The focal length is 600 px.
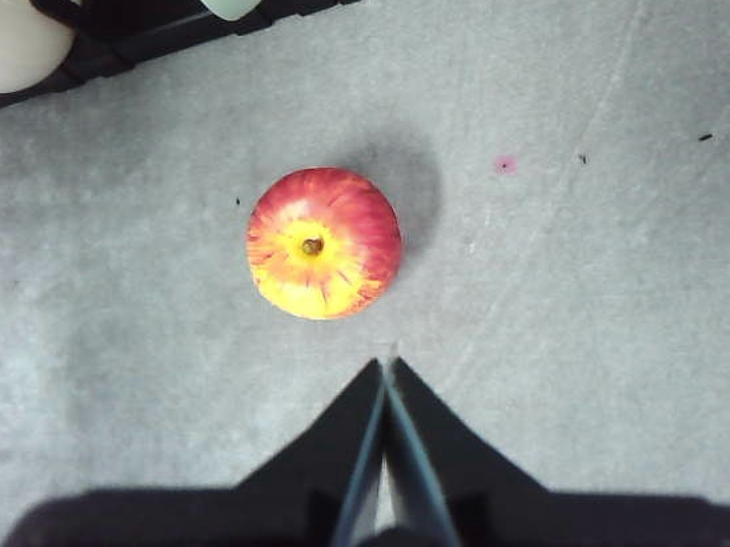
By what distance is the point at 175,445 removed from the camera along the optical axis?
0.37 metres

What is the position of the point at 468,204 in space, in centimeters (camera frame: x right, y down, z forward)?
(5.3, -3.6, 30.8)

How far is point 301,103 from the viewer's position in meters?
0.35

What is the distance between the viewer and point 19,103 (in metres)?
0.44

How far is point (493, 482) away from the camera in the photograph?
0.267 ft

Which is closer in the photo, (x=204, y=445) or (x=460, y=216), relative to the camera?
(x=460, y=216)

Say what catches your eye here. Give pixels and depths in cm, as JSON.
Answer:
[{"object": "apple", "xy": [323, 241], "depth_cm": 27.6}]

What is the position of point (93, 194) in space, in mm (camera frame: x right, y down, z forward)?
(-179, -52, 406)

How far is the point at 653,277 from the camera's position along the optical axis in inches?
10.74

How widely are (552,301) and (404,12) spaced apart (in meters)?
0.18

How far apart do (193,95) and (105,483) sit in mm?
251

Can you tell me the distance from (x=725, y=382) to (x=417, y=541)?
24.5cm

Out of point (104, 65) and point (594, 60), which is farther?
point (104, 65)

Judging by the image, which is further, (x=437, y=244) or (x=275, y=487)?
(x=437, y=244)

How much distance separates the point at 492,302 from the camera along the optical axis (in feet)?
0.99

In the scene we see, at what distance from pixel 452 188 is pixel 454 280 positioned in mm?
48

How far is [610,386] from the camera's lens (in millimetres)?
278

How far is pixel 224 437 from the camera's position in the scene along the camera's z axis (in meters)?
0.36
